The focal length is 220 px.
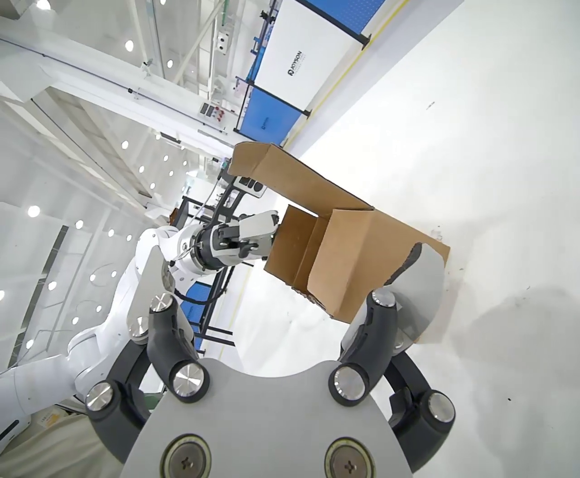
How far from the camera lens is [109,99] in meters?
3.209

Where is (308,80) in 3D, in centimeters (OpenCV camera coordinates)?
(43.9, -212.7, 304.1)

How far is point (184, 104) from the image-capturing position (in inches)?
149.26

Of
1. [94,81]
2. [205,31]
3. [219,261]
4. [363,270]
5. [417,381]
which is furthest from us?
[205,31]

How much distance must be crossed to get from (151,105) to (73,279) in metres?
3.537

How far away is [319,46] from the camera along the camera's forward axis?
8.628 ft

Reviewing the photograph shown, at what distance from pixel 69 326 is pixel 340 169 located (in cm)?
587.8

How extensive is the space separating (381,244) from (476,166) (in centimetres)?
11.4

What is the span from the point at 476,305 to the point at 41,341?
5.739 meters

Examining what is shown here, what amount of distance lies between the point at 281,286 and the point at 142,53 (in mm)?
5281

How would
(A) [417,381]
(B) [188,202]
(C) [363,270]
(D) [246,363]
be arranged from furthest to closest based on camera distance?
(B) [188,202]
(D) [246,363]
(C) [363,270]
(A) [417,381]

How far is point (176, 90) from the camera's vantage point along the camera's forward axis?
12.168ft

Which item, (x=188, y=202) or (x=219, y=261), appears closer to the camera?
(x=219, y=261)

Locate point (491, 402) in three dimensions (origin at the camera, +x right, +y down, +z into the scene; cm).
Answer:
(12.0, 9.6, 10.6)

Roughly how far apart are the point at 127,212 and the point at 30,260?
206.6 cm

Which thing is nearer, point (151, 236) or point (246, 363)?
point (151, 236)

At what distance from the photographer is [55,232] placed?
3.572 meters

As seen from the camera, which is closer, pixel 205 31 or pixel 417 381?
pixel 417 381

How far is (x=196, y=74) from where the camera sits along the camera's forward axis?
4.522 metres

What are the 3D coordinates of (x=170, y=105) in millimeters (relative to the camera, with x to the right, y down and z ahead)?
(-1838, -2149, 3726)

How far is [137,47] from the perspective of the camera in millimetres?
3712

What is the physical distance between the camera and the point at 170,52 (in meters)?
4.222

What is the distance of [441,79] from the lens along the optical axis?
0.771ft
